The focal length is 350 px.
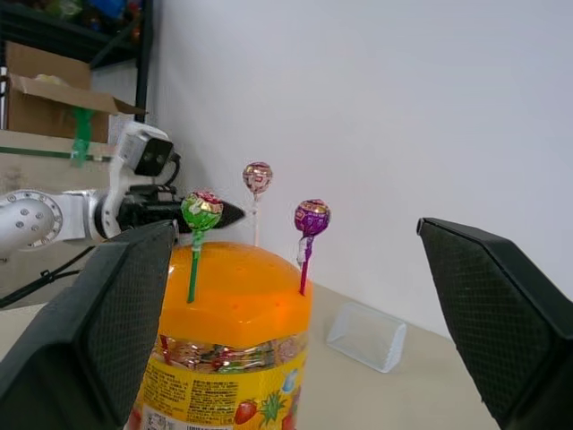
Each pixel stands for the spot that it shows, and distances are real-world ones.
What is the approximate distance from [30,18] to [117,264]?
4.427ft

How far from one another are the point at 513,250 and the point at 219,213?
0.179m

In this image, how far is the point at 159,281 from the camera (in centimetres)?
8.7

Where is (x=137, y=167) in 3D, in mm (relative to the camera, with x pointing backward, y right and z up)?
(-331, -135, 45)

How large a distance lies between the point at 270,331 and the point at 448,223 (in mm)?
176

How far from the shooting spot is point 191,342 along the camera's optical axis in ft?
0.795

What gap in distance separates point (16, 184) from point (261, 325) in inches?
36.85

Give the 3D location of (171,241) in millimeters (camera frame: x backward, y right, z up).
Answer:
(-99, -31, -7)

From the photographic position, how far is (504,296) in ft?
0.213

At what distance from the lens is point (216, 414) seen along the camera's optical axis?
245 millimetres

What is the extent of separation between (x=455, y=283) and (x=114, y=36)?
1451 mm

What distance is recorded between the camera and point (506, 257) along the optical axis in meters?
0.070

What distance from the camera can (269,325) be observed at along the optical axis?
0.241 m

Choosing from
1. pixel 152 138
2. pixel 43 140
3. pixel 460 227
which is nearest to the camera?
pixel 460 227

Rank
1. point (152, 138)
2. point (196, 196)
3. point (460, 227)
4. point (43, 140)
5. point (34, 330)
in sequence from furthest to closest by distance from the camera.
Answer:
point (43, 140) → point (152, 138) → point (196, 196) → point (460, 227) → point (34, 330)

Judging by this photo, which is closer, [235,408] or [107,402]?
[107,402]

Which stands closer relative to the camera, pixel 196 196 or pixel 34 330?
pixel 34 330

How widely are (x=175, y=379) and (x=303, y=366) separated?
91 millimetres

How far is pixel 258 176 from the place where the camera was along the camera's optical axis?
0.279m

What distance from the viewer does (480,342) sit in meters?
0.072

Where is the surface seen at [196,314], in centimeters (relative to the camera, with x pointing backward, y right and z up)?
(-24.4, -5.8, -6.9)

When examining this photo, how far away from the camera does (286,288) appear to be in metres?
0.259

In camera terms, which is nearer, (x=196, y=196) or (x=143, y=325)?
(x=143, y=325)
